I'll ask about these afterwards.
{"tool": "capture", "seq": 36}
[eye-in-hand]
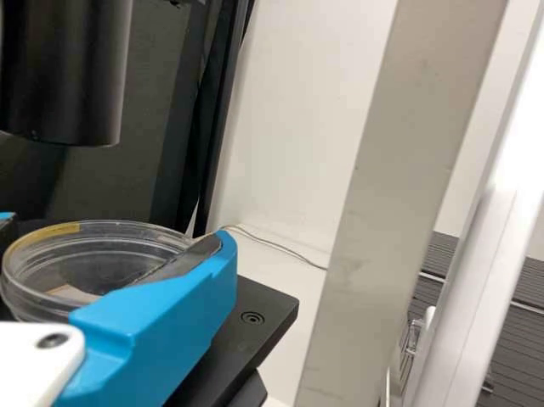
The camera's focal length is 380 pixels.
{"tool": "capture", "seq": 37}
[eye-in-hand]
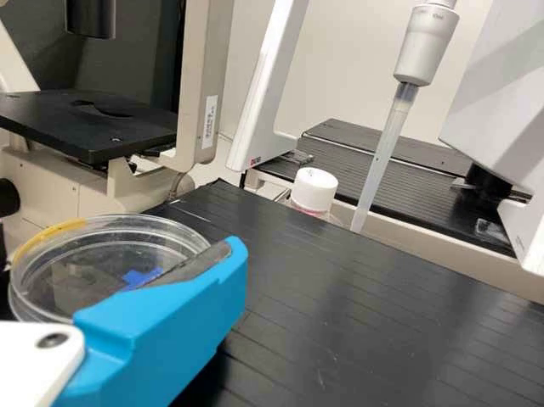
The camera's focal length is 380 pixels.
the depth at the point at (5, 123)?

13.7 inches

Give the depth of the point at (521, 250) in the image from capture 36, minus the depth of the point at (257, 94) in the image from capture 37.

-9.0 inches

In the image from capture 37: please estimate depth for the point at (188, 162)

14.1 inches

